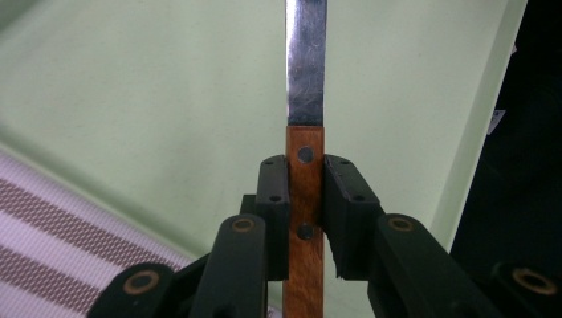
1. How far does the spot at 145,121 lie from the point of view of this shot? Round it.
About 15 centimeters
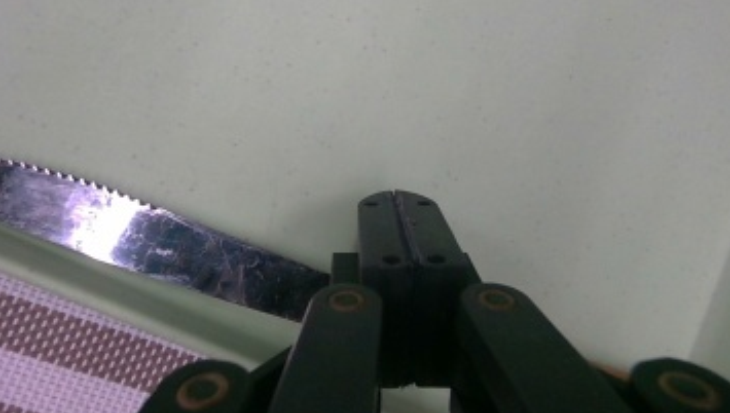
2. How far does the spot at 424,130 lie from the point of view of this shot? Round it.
About 13 centimeters
